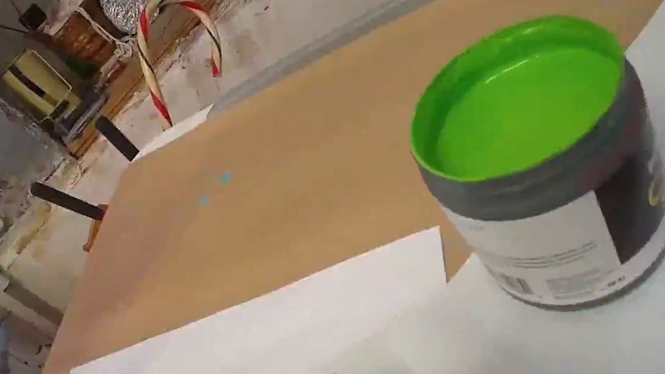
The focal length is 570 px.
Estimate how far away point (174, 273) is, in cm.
38.5
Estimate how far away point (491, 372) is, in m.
0.207
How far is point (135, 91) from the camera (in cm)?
133.7
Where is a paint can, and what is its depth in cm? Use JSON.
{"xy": [532, 136], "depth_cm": 16.2}
